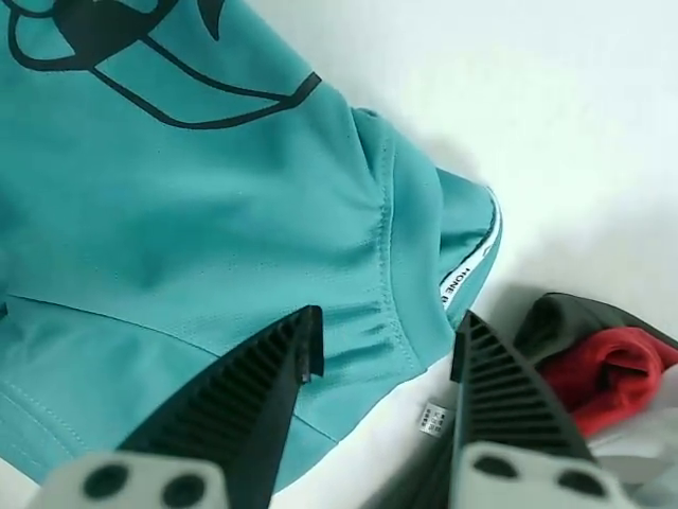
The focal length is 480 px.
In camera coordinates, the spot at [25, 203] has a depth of 17.2 cm.
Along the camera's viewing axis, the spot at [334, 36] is 17.5 cm out.
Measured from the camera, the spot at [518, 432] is 8.4 cm away.
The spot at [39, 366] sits 18.1 cm from the camera.
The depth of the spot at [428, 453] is 21.1 cm.
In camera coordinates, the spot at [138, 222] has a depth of 17.7 cm.
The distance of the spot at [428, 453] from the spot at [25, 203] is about 18.9 cm.
